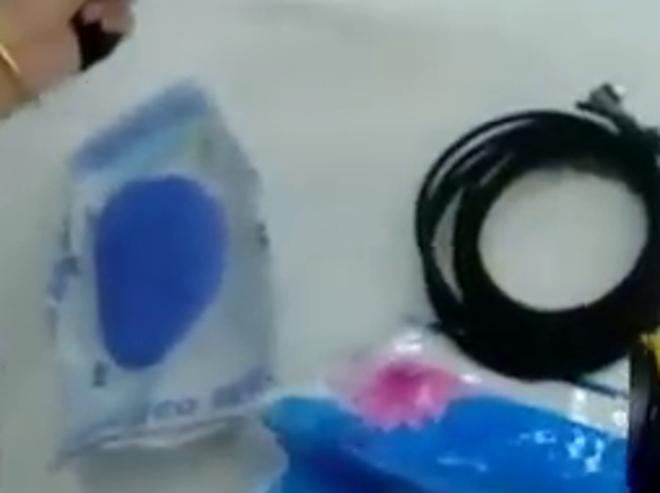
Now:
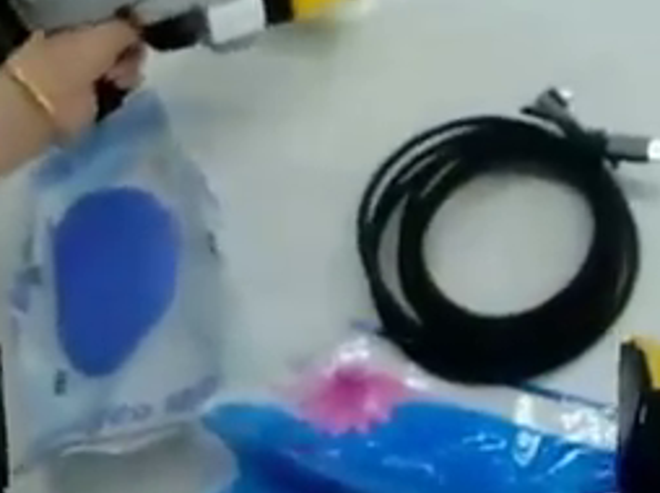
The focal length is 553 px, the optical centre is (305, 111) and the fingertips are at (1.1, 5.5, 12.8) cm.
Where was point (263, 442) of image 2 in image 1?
[321, 437]
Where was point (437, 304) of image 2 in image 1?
[493, 299]
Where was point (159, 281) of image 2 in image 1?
[205, 272]
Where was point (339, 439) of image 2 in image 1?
[390, 435]
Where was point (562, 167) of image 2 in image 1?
[617, 164]
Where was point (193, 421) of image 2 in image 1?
[244, 415]
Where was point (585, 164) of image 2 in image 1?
[640, 161]
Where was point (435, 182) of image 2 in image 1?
[490, 177]
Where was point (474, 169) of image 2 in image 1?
[528, 164]
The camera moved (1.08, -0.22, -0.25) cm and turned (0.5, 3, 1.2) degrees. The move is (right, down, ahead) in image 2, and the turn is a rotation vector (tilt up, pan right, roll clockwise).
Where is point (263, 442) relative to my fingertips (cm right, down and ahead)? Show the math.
In image 1: (321, 437)
Lens distortion: too large to triangulate
Depth by eye ≈ 13.3 cm
Right of the camera ≈ -1.2 cm
Down from the camera ≈ 9.2 cm
Offset = (right, down, depth) - fingertips = (-1.2, 9.2, 13.3) - (1.1, 5.5, 12.8) = (-2.3, 3.7, 0.5) cm
If I closed now, would that point be between the fingertips? no
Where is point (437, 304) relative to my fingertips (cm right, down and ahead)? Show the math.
In image 1: (493, 299)
Lens distortion: too large to triangulate
Depth by eye ≈ 17.8 cm
Right of the camera ≈ 4.5 cm
Down from the camera ≈ 6.7 cm
Offset = (right, down, depth) - fingertips = (4.5, 6.7, 17.8) - (1.1, 5.5, 12.8) = (3.4, 1.2, 5.0) cm
If I closed now, would that point be between the fingertips? no
